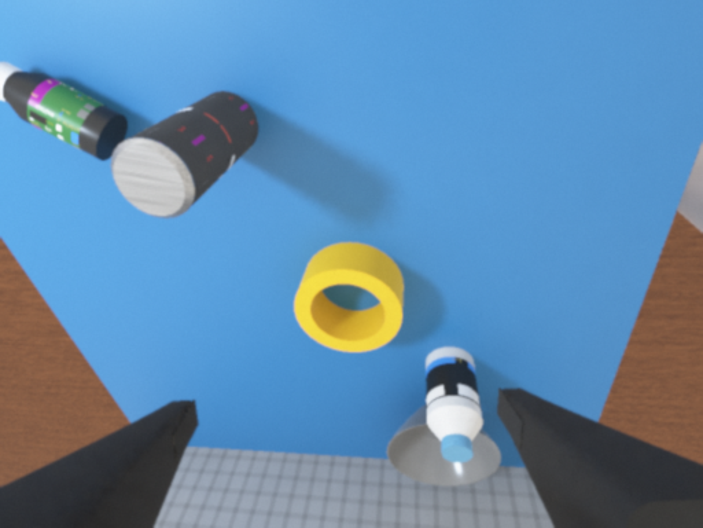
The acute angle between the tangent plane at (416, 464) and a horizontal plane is 59 degrees.
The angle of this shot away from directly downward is 36 degrees.
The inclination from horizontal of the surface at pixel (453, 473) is 60 degrees.
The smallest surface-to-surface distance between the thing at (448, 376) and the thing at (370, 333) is 79 millimeters.
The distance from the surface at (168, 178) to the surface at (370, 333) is 255 millimeters.
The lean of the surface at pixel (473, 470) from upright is 29 degrees.
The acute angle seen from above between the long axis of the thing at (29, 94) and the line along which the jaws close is 29 degrees.
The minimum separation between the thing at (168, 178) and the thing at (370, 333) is 122 millimeters.
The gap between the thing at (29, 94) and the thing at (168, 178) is 66 millimeters.
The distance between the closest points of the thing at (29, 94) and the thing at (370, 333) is 209 millimeters.
